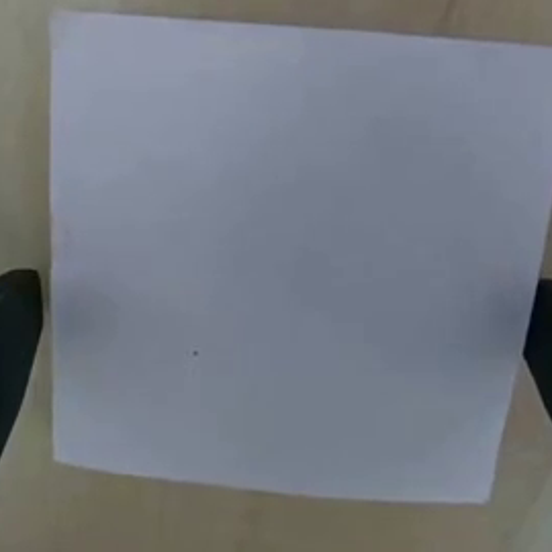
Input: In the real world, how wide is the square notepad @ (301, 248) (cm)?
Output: 7.7
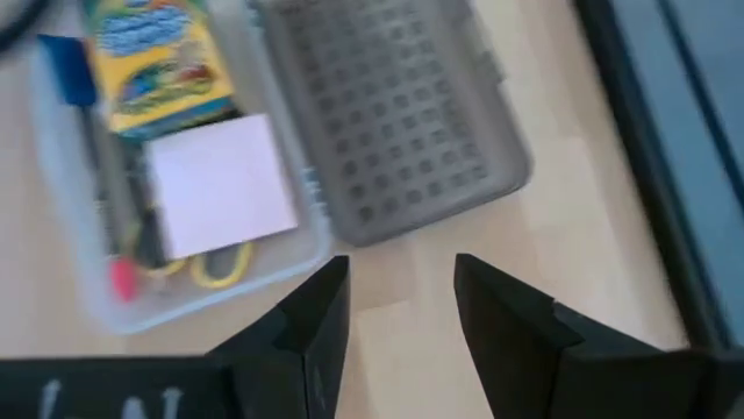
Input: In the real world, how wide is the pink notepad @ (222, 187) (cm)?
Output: 8.4
